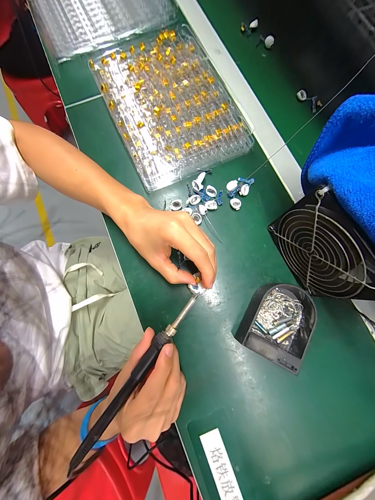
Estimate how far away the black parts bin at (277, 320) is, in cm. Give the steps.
Opposite edges: (298, 286), (265, 358)
Real span: about 10.6 cm
Span in the image = sqrt((298 - 265)^2 + (358 - 286)^2) = 79 px
Focal length: about 180 px
Distance = focal length * real span / span in the image = 180 * 10.6 / 79 = 24.2 cm
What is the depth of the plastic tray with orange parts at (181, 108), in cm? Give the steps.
Opposite edges: (142, 37), (201, 169)
Real span: about 25.2 cm
Span in the image = sqrt((201 - 142)^2 + (169 - 37)^2) = 145 px
Distance = focal length * real span / span in the image = 180 * 25.2 / 145 = 31.3 cm
